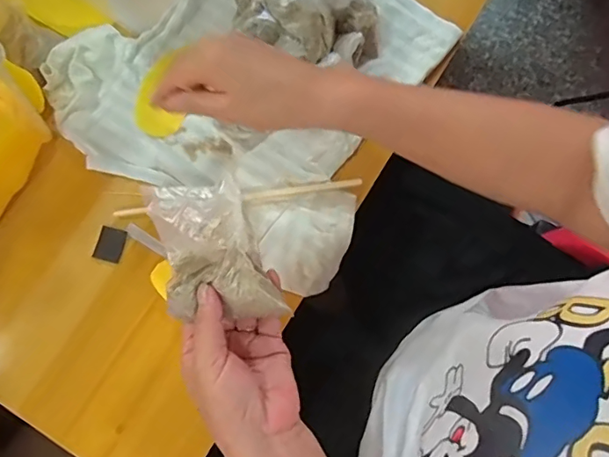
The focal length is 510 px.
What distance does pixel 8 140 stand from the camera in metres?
0.430

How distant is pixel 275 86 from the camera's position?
35.6cm

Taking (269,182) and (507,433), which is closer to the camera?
(507,433)

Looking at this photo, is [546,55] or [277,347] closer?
[277,347]

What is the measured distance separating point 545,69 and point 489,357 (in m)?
0.939

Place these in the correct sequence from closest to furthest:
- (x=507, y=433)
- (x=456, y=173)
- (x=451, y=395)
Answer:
(x=507, y=433)
(x=451, y=395)
(x=456, y=173)

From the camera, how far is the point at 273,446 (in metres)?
0.333

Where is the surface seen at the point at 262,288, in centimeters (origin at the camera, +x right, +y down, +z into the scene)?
(-2.9, 4.2, 35.1)

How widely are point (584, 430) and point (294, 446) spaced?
18.5cm

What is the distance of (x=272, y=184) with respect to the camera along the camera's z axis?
47.4 centimetres

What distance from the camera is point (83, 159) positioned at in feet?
1.558

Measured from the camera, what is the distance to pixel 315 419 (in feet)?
1.659

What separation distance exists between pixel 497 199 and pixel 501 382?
162mm

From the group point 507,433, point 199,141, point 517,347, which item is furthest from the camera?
point 199,141

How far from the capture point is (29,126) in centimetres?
44.1

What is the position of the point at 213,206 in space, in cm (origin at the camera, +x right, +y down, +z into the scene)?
(-6.5, -1.6, 36.1)

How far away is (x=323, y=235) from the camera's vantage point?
466 mm

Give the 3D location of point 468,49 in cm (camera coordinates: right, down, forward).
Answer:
(34.6, -37.7, 106.8)

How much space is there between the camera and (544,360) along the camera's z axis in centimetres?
26.6

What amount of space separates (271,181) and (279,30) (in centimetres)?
14.9

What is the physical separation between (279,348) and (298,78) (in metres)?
0.198

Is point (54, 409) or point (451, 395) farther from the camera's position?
point (54, 409)

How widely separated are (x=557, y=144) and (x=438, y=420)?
0.684 feet
